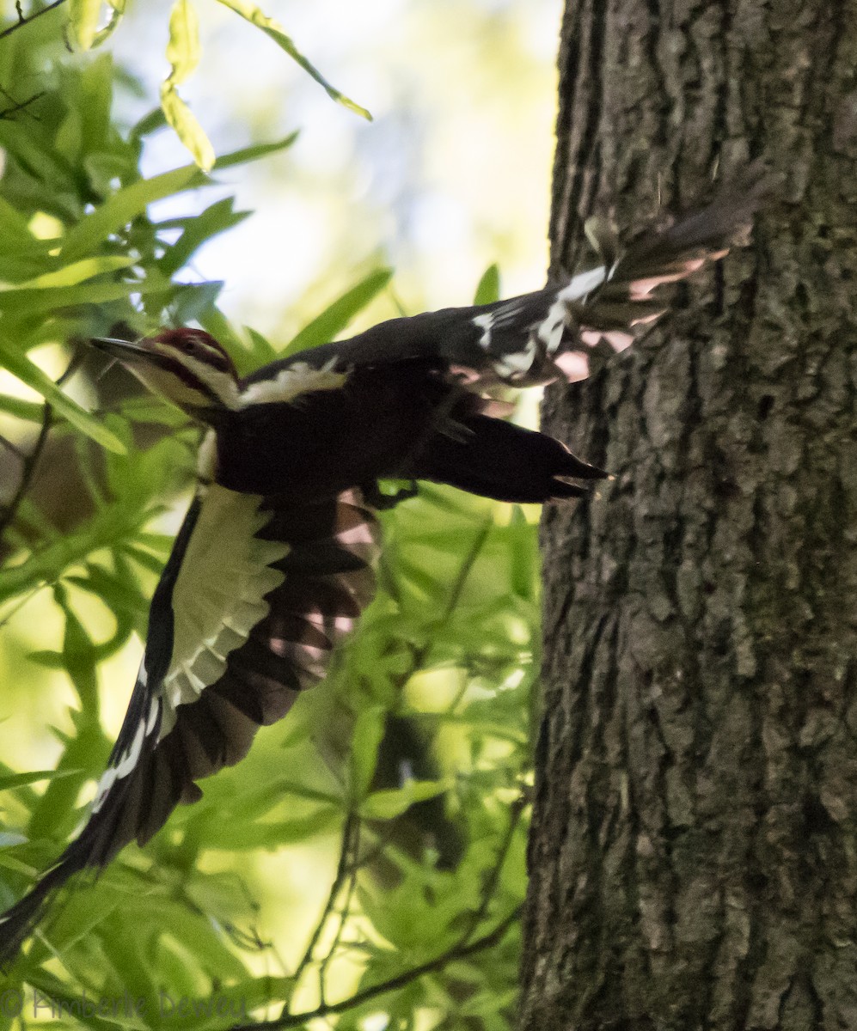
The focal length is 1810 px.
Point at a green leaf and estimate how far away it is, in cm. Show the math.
Location: (125, 210)
Edges: (60, 252), (196, 166)
Size in pixels = √((196 − 60)² + (252 − 166)²) = 161 px
True size ≈ 11.3 cm
Depth = focal length × true size / size in pixels = 1810 × 11.3 / 161 = 127.0 cm
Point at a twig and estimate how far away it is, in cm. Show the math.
Location: (330, 897)
Edges: (280, 1019), (357, 816)
Size in pixels = √((357 − 280)² + (1019 − 816)²) = 217 px
True size ≈ 17.5 cm
Depth = focal length × true size / size in pixels = 1810 × 17.5 / 217 = 146.0 cm
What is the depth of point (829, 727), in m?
1.189
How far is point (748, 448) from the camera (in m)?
1.251
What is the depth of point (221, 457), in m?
1.387
